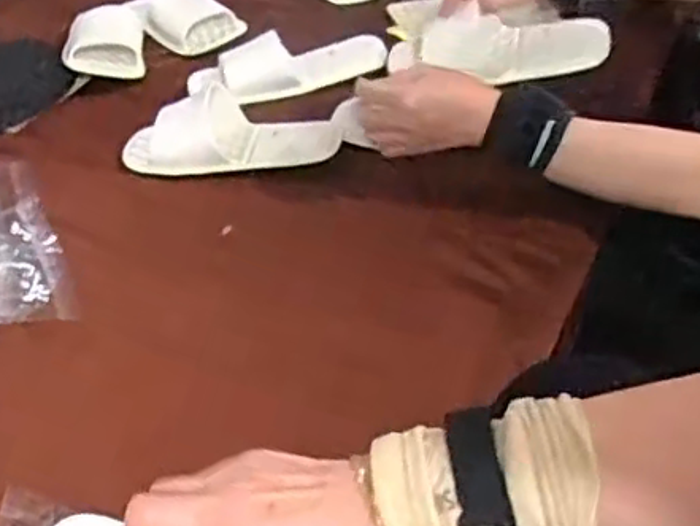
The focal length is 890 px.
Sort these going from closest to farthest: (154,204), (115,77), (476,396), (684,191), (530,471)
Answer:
(530,471) < (476,396) < (684,191) < (154,204) < (115,77)

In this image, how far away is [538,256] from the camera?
30.67 inches

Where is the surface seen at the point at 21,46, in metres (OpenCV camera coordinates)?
(-0.381, -0.250, 1.017)

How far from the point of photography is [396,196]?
86.5 centimetres

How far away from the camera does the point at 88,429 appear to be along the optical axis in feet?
2.16

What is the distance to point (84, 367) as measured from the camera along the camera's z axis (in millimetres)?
679

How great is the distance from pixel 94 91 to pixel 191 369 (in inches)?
20.36

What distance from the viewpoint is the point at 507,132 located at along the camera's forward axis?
825 millimetres

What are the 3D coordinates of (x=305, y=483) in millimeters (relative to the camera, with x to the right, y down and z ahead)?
(-22, 111, 446)

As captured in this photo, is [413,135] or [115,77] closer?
[413,135]

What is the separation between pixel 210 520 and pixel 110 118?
2.267ft

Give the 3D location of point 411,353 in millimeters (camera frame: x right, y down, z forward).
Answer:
(47, 69, 680)

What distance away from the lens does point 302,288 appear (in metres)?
0.74

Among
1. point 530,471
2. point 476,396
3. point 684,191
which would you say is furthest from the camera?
point 684,191

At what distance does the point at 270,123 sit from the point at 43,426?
0.43 meters

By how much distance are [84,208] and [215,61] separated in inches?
12.29

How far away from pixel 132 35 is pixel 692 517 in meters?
0.91

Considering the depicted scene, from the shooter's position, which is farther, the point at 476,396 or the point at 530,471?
the point at 476,396

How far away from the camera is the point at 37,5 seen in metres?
1.34

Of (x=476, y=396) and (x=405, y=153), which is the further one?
(x=405, y=153)

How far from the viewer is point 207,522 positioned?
432mm

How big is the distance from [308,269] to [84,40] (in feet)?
1.74

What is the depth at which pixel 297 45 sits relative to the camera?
1194 mm
